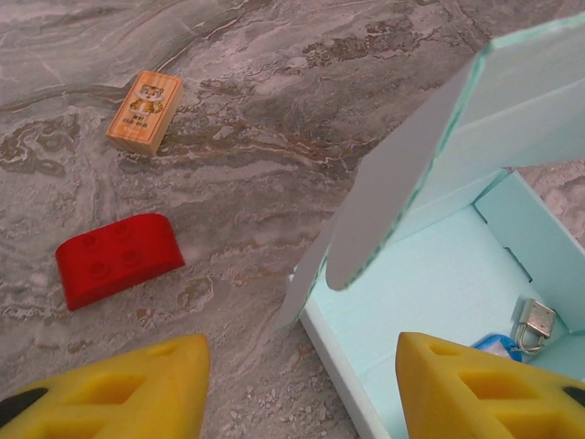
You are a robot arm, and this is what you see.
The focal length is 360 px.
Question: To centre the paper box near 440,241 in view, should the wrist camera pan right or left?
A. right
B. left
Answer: A

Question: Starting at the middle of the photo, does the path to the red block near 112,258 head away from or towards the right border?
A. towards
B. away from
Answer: B

